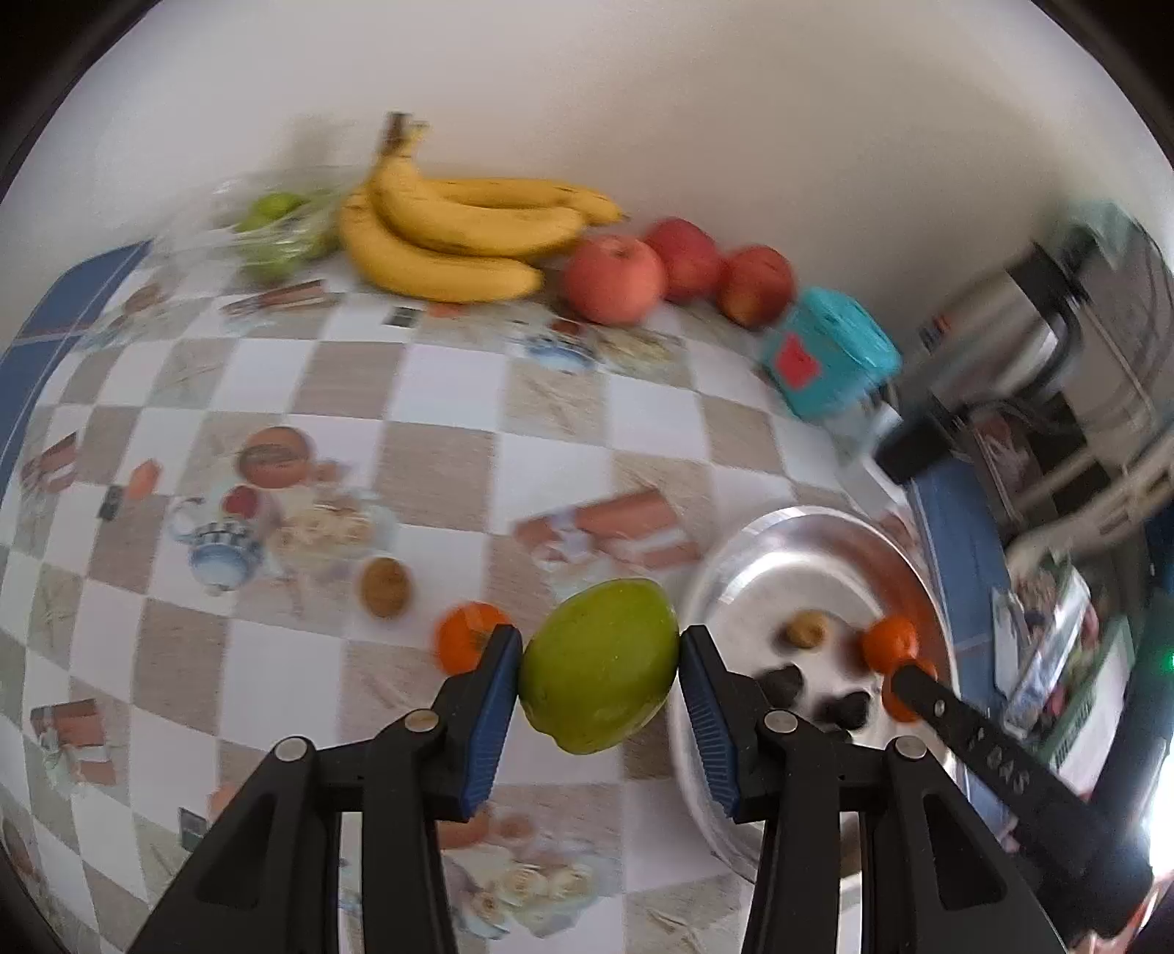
Measuring x from the photo's centre, increasing to the right, is the teal box at (830, 353)'s horizontal error negative or positive? positive
To move the small brown fruit at (384, 585) toward the middle of the image, do I slide it left or right? right
If a sonar at the camera pinged, whose echo would come back first, the green fruit at (600, 676) or the small brown fruit at (384, 585)? the green fruit
